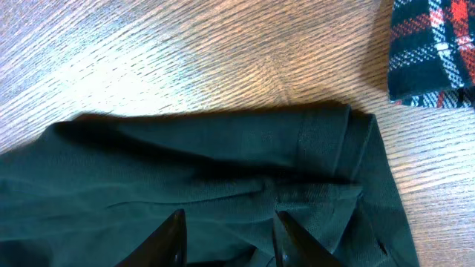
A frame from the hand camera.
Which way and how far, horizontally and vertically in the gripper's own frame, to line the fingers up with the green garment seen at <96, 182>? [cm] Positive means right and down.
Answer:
[-9.5, 2.8]
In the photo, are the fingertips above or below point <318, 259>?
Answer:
above
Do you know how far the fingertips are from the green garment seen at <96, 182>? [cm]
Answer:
11.7
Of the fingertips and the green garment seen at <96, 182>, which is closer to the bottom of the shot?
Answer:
the fingertips
